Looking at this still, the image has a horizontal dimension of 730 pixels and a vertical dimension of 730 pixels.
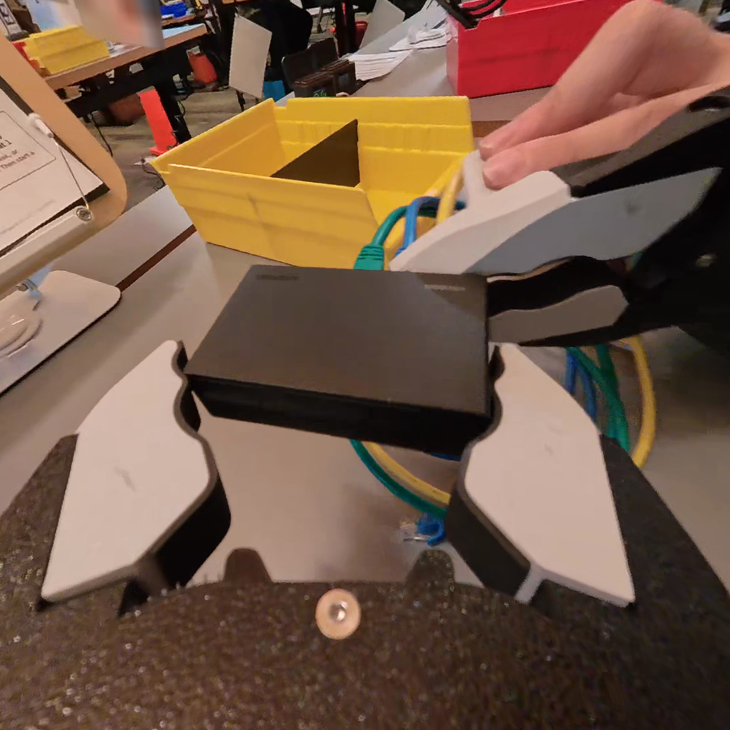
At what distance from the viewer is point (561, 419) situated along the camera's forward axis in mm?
91

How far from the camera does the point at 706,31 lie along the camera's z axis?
123 millimetres

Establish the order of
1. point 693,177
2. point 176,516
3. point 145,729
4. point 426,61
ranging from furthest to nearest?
point 426,61 > point 693,177 > point 176,516 > point 145,729

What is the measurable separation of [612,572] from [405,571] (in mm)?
161

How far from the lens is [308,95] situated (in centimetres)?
67.8

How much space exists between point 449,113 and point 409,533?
416 mm

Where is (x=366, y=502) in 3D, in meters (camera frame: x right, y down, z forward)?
(0.000, 0.085, 0.225)

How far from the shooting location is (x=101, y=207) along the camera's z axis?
1.103 feet

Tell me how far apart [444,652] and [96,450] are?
2.99 inches

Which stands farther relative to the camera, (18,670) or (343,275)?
(343,275)

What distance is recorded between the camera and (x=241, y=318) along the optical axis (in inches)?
4.48

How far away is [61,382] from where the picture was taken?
320mm

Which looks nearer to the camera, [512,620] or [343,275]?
[512,620]

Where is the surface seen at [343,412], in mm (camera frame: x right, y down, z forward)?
(-6, 13, 98)

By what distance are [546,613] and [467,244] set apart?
0.097m

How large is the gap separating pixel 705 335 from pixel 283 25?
369.0 cm

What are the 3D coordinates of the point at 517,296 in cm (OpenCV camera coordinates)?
(5.8, -2.7, 14.6)

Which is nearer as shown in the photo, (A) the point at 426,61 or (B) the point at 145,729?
(B) the point at 145,729

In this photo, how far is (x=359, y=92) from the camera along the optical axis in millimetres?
775

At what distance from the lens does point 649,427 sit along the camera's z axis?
0.228 metres

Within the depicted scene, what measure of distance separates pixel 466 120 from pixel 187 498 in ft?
1.495

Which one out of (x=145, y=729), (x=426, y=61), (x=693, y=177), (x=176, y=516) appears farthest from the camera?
(x=426, y=61)

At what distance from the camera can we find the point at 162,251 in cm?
45.9
